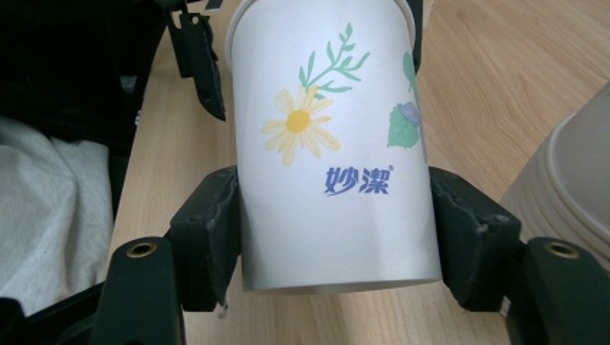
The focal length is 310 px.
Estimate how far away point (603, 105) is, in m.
0.10
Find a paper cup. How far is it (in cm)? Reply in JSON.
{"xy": [340, 233], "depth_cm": 6.9}
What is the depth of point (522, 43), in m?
0.30
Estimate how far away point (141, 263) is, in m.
0.06
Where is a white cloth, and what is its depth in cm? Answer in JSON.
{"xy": [56, 199], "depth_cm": 24.9}
